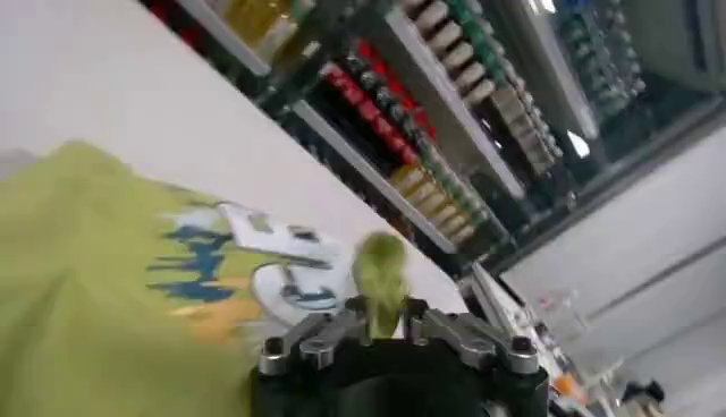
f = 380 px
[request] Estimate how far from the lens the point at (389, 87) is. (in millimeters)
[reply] 1146 mm or so.
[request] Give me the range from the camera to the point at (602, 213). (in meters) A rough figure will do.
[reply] Roughly 2.60 m.
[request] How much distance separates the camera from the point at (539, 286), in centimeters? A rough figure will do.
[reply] Approximately 292 cm.
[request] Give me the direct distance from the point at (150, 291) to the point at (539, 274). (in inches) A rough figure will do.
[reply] Around 119 in, point to point.
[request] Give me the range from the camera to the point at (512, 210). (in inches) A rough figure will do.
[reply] I'd say 59 in.
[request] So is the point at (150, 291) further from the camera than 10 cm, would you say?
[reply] yep
